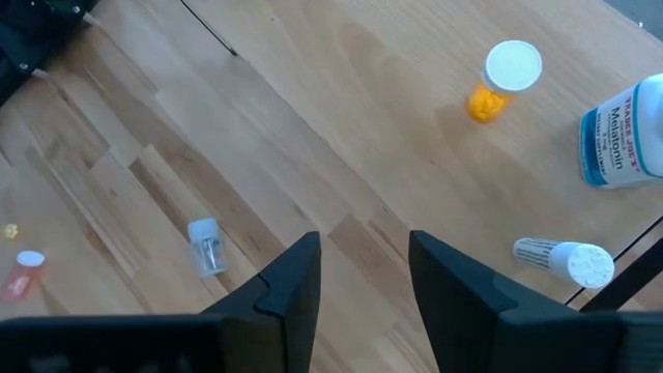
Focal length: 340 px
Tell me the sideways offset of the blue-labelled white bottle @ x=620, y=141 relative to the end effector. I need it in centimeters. 13.4 cm right.
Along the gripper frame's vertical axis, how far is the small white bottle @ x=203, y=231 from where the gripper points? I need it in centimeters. 12.7 cm down.
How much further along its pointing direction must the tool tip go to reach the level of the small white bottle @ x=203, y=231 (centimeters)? ~24.6 cm.
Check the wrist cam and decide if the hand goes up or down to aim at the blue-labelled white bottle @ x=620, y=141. Up.
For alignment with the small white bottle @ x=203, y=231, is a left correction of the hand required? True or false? True.
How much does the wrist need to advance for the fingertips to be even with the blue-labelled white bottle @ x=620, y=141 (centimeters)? ~7.2 cm.
